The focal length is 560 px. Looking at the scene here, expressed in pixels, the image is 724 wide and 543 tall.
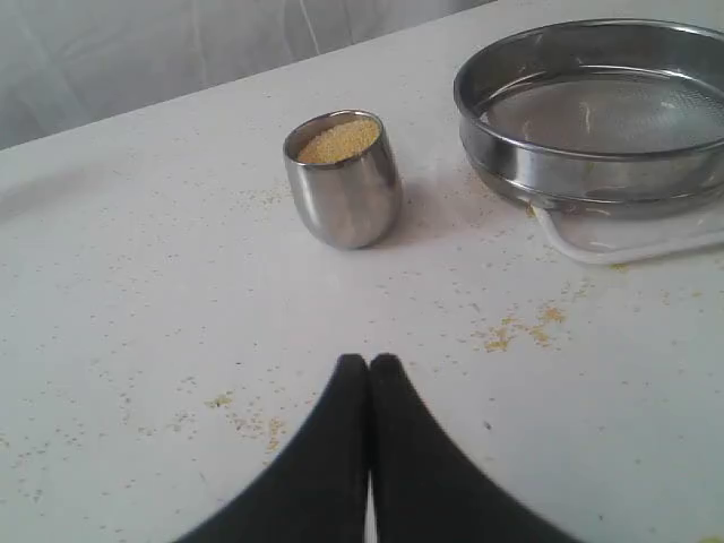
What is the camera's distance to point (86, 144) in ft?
2.101

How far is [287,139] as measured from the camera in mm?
361

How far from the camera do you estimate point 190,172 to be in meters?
0.527

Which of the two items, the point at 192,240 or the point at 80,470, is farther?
the point at 192,240

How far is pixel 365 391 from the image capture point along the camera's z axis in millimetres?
97

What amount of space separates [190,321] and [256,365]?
2.68 inches

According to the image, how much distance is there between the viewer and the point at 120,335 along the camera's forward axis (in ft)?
1.213

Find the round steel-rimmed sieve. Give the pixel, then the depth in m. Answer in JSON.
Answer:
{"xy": [594, 108], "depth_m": 0.451}

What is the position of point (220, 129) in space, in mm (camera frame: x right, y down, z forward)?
(-148, -123, 589)

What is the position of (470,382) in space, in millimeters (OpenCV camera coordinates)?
(56, 69, 284)

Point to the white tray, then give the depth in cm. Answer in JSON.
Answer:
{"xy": [634, 236], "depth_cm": 33.9}

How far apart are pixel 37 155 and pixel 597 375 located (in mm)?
637

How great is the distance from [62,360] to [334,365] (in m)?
0.185

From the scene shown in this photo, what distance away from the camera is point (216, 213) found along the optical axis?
1.509 ft

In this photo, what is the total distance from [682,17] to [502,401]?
0.478 metres

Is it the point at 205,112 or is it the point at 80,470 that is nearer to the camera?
the point at 80,470

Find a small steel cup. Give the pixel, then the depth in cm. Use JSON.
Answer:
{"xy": [345, 182], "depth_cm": 33.4}

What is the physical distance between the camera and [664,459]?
0.236 metres

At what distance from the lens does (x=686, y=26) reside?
1.428ft

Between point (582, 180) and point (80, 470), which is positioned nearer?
point (80, 470)
